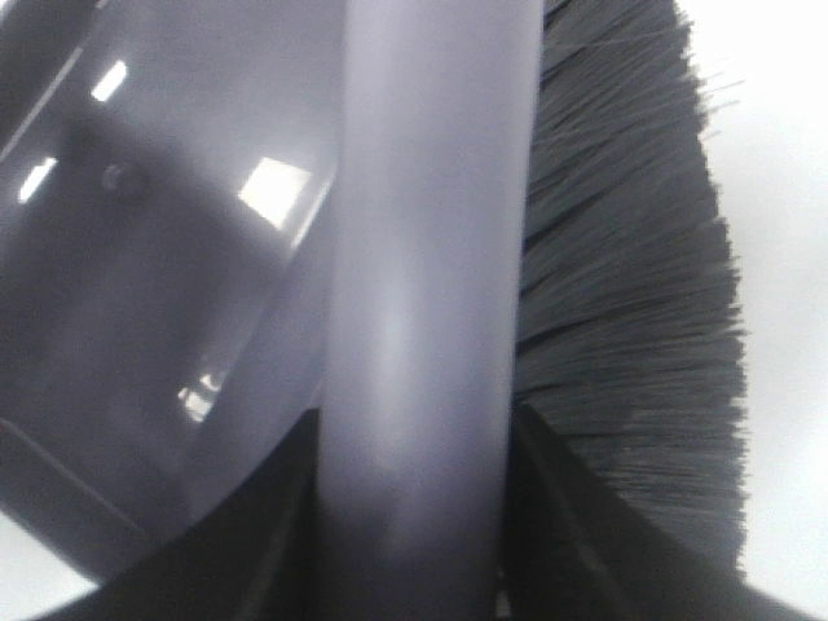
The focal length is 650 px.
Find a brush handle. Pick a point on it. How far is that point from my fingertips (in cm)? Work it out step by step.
Where the fingertips would meet: pixel (415, 456), depth ≈ 12.0 cm
Brush handle: pixel (441, 74), depth ≈ 8.5 cm
Ahead = object depth - fingertip depth = 8.5 - 12.0 = -3.5 cm
Right of the fingertips ≈ 0.3 cm
Down from the fingertips ≈ -5.9 cm
Straight-line distance = sqrt(ahead^2 + right^2 + down^2) = sqrt((-3.5)^2 + 0.3^2 + (-5.9)^2) = 6.9 cm
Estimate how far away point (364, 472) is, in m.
0.090
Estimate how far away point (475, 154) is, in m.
0.087
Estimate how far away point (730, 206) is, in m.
0.137
